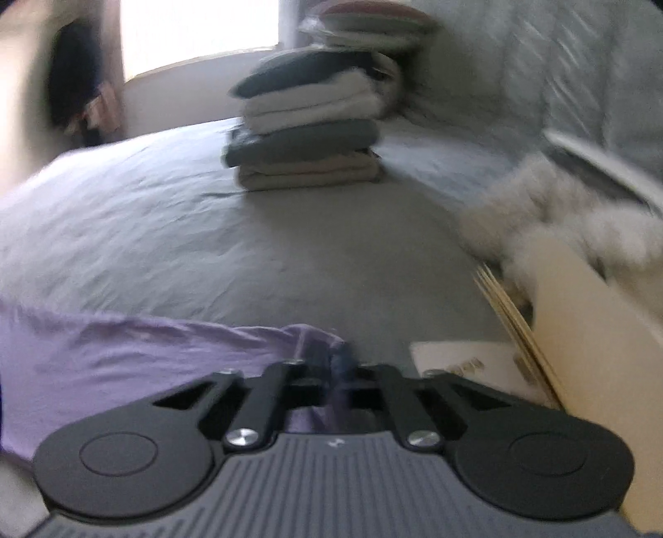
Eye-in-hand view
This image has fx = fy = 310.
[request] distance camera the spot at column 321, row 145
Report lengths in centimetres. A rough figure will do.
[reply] Looks like 34cm.
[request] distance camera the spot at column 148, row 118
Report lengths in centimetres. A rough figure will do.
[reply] Looks like 202cm.
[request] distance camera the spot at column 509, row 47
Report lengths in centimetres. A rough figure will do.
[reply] Looks like 43cm.
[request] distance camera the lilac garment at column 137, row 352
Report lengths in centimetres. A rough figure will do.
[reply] Looks like 15cm.
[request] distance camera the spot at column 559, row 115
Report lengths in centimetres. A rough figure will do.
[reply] Looks like 34cm.
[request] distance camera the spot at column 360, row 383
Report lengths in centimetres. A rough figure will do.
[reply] Looks like 10cm.
